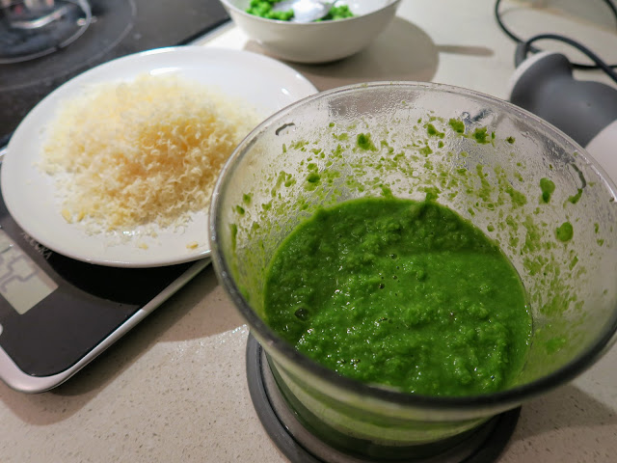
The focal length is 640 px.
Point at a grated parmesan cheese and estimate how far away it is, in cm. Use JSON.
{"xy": [142, 150], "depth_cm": 41.5}
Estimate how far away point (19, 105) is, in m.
0.535
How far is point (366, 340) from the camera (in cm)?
32.6
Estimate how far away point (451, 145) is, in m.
0.373
